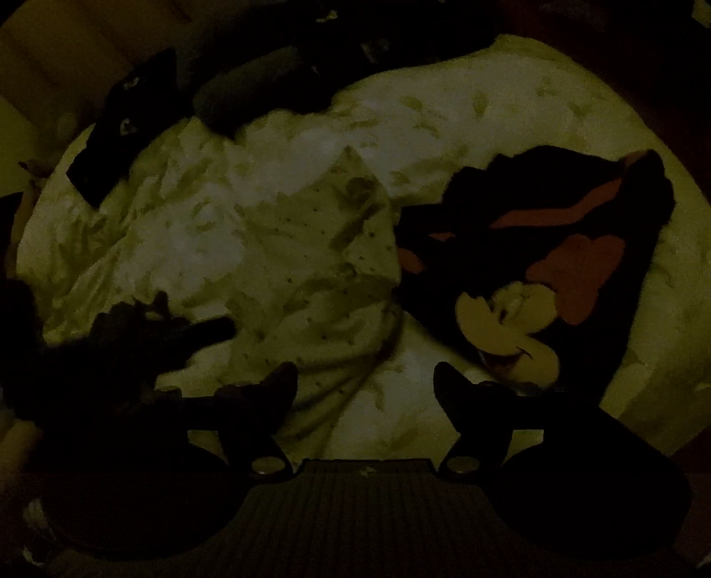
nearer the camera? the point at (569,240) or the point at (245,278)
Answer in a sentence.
That's the point at (569,240).

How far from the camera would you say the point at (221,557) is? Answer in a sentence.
The point at (221,557) sits about 35 mm away.

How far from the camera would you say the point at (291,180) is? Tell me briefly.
Close to 431 mm.

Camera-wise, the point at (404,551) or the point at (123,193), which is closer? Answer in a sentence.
It looks like the point at (404,551) is nearer.

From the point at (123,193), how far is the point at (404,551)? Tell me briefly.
approx 792 mm

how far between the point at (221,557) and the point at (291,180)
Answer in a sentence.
It comes to 449 mm.

